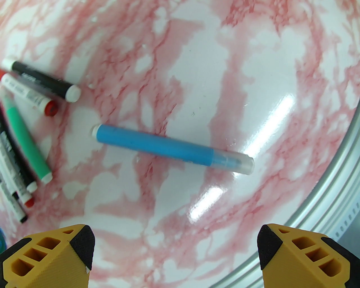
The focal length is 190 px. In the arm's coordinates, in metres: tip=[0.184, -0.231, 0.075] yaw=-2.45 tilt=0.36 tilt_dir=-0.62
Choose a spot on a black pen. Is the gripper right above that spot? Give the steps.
Black pen: pixel (38, 82)
Going straight down, the gripper lands at: (173, 188)
Offset right in the image ≈ -0.126 m
Offset up in the image ≈ 0.098 m
Image right, in the arm's axes = (cos(yaw), sin(yaw)) = (cos(-2.45), sin(-2.45)) = (-0.770, -0.638)
Image up, in the arm's axes = (-sin(yaw), cos(yaw)) = (0.638, -0.770)
Move = offset right · image right + offset up · image up = -0.126 · (-0.770, -0.638) + 0.098 · (0.638, -0.770) = (0.160, 0.005) m
Goal = tip + move = (0.184, -0.231) + (0.160, 0.005) = (0.344, -0.226) m
Length of the move = √(0.160² + 0.005²) = 0.160 m
Lined up (within 0.02 m)? 0.160 ≥ 0.02, so no
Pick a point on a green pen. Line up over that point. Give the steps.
Green pen: pixel (25, 140)
Going straight down, the gripper lands at: (173, 188)
Offset right in the image ≈ -0.154 m
Offset up in the image ≈ 0.041 m
Image right, in the arm's axes = (cos(yaw), sin(yaw)) = (cos(-2.45), sin(-2.45)) = (-0.770, -0.638)
Image up, in the arm's axes = (-sin(yaw), cos(yaw)) = (0.638, -0.770)
Move = offset right · image right + offset up · image up = -0.154 · (-0.770, -0.638) + 0.041 · (0.638, -0.770) = (0.145, 0.067) m
Goal = tip + move = (0.184, -0.231) + (0.145, 0.067) = (0.329, -0.164) m
Length of the move = √(0.145² + 0.067²) = 0.160 m
Lined up already (within 0.02 m)? 0.160 ≥ 0.02, so no
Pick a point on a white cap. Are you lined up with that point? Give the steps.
White cap: pixel (73, 94)
Going straight down, the gripper lands at: (173, 188)
Offset right in the image ≈ -0.084 m
Offset up in the image ≈ 0.082 m
Image right, in the arm's axes = (cos(yaw), sin(yaw)) = (cos(-2.45), sin(-2.45)) = (-0.770, -0.638)
Image up, in the arm's axes = (-sin(yaw), cos(yaw)) = (0.638, -0.770)
Move = offset right · image right + offset up · image up = -0.084 · (-0.770, -0.638) + 0.082 · (0.638, -0.770) = (0.117, -0.010) m
Goal = tip + move = (0.184, -0.231) + (0.117, -0.010) = (0.301, -0.241) m
Length of the move = √(0.117² + (-0.010)²) = 0.117 m
Lined up (within 0.02 m)? 0.117 ≥ 0.02, so no
